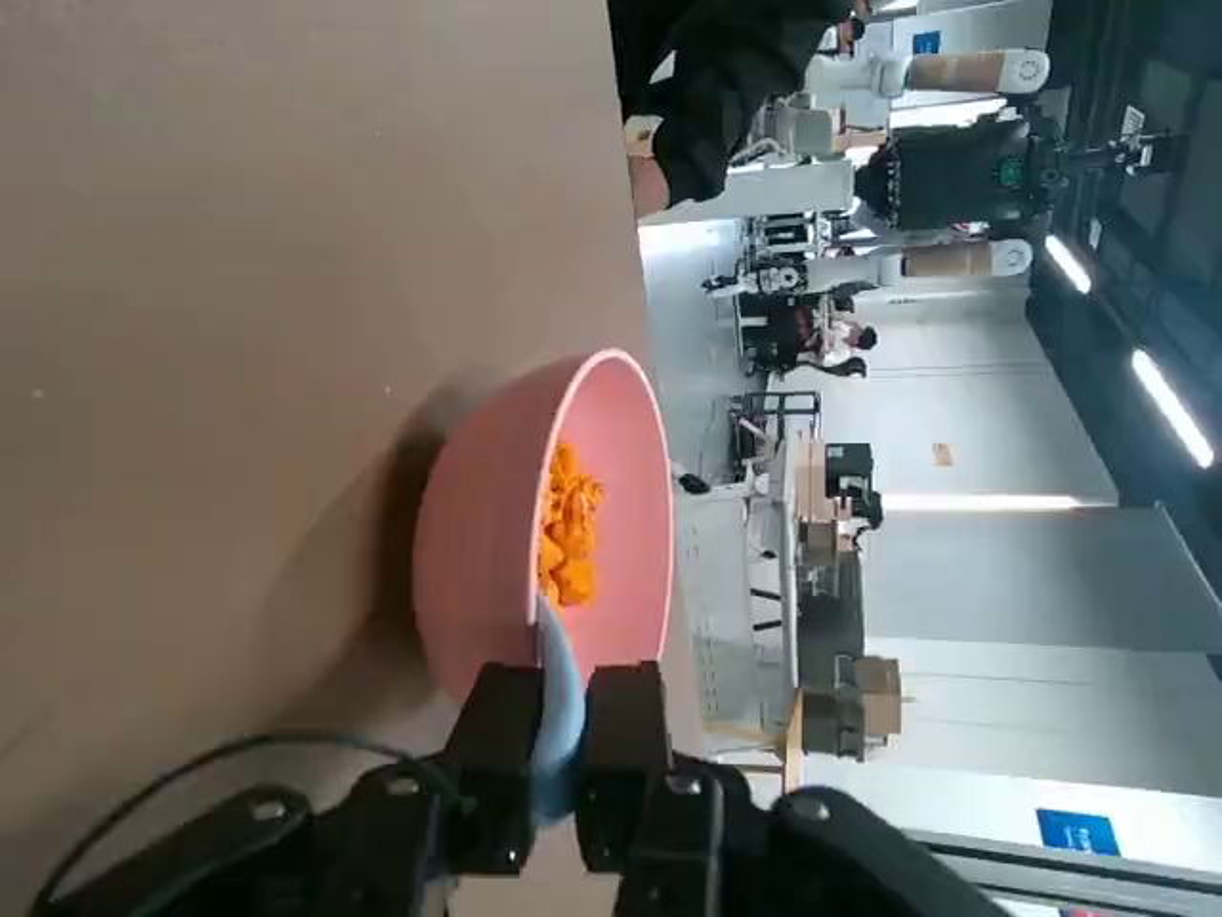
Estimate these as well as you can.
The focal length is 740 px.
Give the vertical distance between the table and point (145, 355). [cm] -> 0.0 centimetres
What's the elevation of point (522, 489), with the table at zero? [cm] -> 5.1 centimetres
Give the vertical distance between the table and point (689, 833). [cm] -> 10.7 centimetres
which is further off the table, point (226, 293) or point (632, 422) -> point (632, 422)
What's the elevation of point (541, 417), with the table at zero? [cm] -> 5.1 centimetres
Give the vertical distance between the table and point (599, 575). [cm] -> 3.1 centimetres
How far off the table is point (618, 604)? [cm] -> 4.0 centimetres
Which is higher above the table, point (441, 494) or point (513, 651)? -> point (513, 651)
